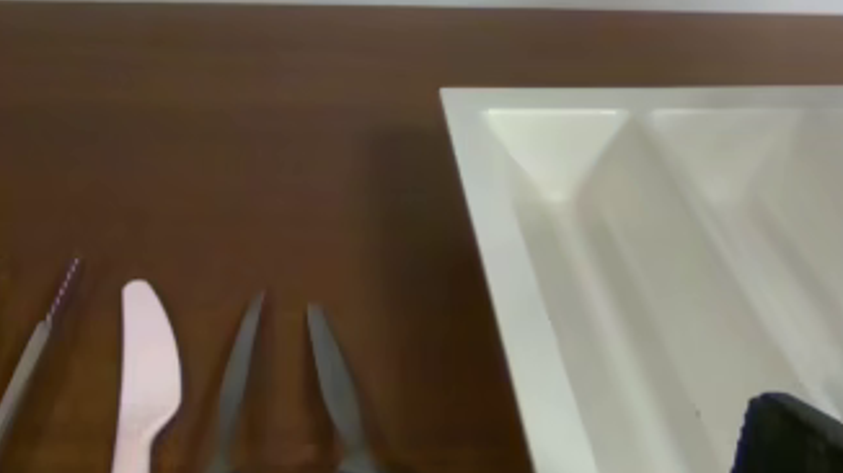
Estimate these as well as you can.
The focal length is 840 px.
On which side of the thin metal utensil @ x=1, y=425 do the gripper's jaws appear in the photo, left or right? Return JSON.
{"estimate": "right"}
Would advancing the gripper 33 centimeters along its pointing direction leave the fingertips short of the point level with the thin metal utensil @ x=1, y=425? Return JSON.
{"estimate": false}
